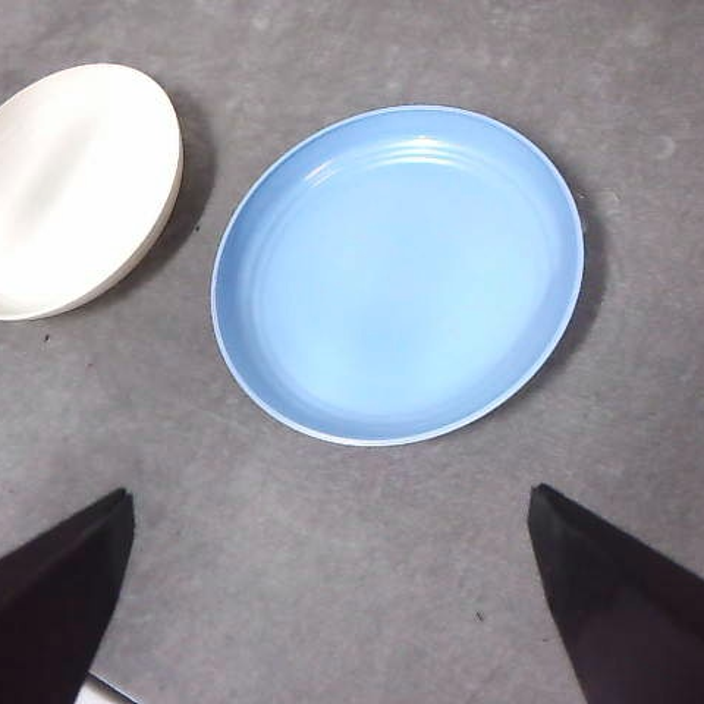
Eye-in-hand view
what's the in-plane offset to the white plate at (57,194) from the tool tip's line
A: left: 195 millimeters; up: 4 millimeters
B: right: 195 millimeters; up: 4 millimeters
A
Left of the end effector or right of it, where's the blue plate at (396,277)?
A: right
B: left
A
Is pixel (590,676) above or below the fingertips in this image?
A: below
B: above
A
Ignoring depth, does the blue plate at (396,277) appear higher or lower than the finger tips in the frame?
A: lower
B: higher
B
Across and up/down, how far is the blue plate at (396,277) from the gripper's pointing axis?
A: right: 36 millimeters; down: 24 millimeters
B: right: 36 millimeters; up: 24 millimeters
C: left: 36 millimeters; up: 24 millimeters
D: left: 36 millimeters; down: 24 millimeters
A
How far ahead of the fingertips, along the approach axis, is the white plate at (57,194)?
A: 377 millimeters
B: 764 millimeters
A
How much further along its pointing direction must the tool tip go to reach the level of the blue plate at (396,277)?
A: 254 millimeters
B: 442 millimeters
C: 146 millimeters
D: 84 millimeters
A
